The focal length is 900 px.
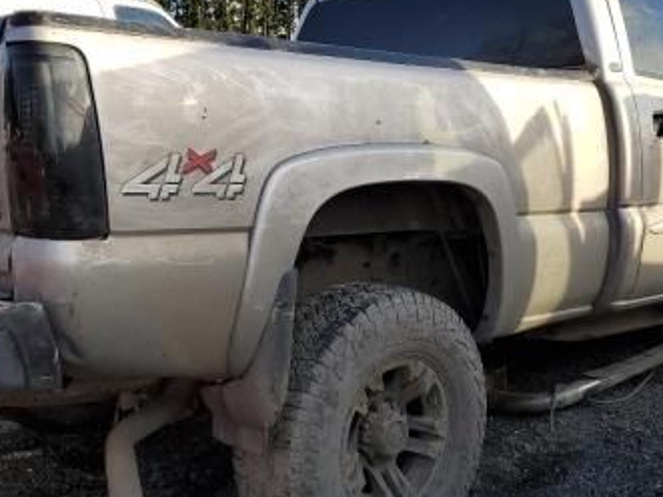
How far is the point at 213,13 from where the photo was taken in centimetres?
5014

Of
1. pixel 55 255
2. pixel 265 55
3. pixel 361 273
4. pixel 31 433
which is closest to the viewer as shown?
pixel 55 255

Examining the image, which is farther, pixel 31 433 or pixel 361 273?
pixel 31 433

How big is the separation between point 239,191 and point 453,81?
37.0 inches

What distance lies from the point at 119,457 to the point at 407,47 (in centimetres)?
231

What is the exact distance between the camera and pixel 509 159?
2.95 metres

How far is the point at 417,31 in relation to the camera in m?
4.04

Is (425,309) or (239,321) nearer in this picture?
(239,321)

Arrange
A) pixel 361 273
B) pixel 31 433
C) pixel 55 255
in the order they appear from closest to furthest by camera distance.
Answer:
1. pixel 55 255
2. pixel 361 273
3. pixel 31 433

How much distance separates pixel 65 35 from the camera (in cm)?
199

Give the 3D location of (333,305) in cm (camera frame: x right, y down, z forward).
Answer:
(1, 16, 256)

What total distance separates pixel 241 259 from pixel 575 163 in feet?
4.97

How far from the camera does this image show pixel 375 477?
268 centimetres

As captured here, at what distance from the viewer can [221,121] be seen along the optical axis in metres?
2.18

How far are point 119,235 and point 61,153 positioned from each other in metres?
0.22

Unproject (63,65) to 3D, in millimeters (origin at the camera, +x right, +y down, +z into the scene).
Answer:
(-581, -397, 1976)

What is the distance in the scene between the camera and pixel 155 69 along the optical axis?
2099mm

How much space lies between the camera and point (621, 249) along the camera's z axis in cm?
339

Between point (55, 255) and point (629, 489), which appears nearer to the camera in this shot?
point (55, 255)

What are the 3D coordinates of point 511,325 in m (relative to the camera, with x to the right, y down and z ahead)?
(0.63, 0.27, 3.11)

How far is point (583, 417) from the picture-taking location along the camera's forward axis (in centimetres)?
388

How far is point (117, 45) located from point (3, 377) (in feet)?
2.56

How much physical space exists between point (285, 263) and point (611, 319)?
2.01m
